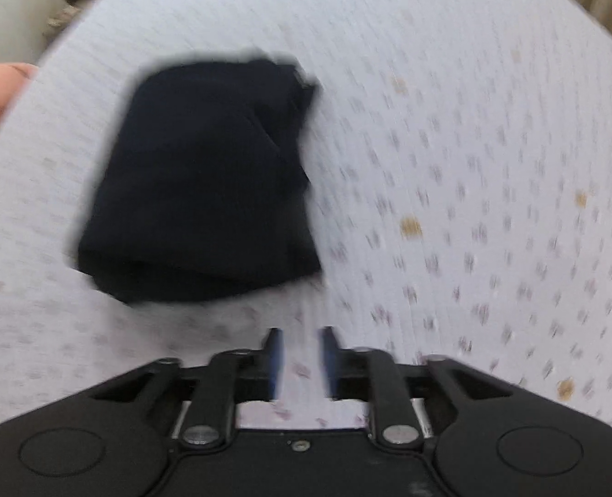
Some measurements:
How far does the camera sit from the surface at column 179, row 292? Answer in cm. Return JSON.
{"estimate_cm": 30.3}

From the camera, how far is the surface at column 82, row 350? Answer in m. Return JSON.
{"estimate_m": 0.317}

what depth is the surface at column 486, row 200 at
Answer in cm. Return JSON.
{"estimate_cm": 35.0}

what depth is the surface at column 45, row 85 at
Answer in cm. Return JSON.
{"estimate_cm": 67.3}

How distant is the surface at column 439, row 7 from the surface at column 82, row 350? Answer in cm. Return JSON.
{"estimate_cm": 88.0}

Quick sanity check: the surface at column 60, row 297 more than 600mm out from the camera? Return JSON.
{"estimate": false}

